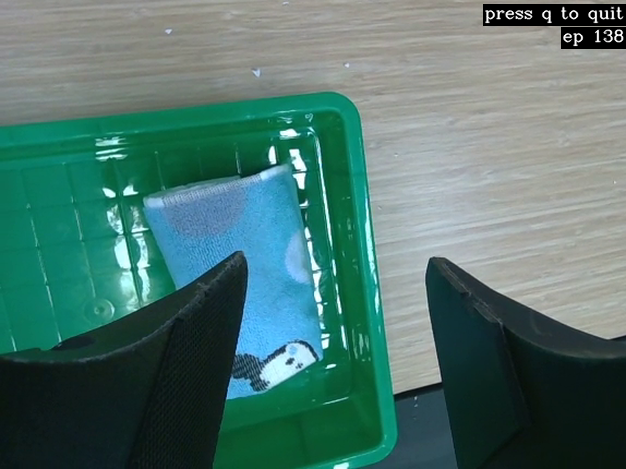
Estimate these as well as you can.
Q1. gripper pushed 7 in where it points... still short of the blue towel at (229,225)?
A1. no

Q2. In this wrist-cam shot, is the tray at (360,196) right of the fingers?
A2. yes

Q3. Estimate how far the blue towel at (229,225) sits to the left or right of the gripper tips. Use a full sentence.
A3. For the fingers to line up with the blue towel at (229,225), the hand should shift 2.6 in left.

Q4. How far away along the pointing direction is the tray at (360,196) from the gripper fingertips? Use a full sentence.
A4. Along the gripper's pointing direction, the tray at (360,196) lies ahead of the fingertips by 3.8 in.

